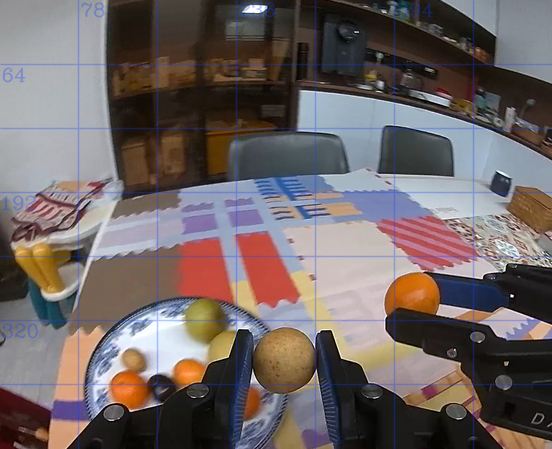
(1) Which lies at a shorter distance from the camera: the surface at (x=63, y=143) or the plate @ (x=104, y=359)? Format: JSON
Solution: {"value": "plate @ (x=104, y=359)"}
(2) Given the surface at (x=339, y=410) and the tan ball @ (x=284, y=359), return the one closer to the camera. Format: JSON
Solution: {"value": "surface at (x=339, y=410)"}
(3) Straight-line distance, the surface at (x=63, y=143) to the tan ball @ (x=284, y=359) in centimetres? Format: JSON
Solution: {"value_cm": 174}
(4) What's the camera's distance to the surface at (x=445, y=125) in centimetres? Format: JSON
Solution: {"value_cm": 142}
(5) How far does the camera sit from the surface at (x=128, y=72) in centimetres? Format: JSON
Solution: {"value_cm": 107}
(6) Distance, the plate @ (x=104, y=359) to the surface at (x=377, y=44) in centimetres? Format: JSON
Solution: {"value_cm": 200}
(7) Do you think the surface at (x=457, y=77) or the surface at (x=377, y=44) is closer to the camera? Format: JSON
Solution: {"value": "surface at (x=377, y=44)"}
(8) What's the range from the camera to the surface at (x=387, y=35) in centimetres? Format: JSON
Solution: {"value_cm": 146}
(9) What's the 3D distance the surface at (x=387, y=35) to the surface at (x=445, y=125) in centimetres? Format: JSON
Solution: {"value_cm": 72}
